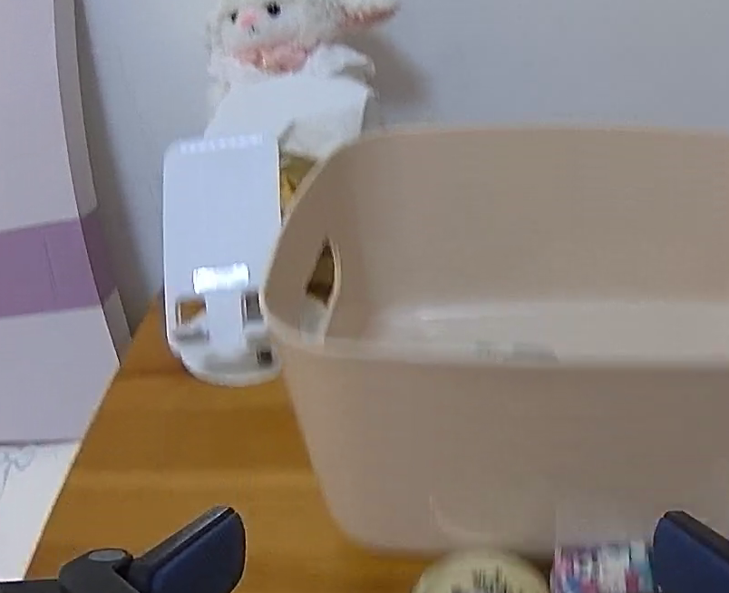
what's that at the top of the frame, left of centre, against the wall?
a white plush toy animal
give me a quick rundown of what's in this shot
A wooden table holds a large beige plastic bin, with a white stand and a white plush toy behind it to the left, and two small items in front near the dark gripper tips.
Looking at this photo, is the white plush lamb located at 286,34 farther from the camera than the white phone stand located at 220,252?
Yes
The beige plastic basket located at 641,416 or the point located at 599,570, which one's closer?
beige plastic basket
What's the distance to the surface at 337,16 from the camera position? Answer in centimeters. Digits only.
52.4
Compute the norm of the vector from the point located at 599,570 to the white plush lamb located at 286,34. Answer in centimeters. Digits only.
44.7
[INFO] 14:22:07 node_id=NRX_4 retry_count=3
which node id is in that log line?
The node id is NRX_4.
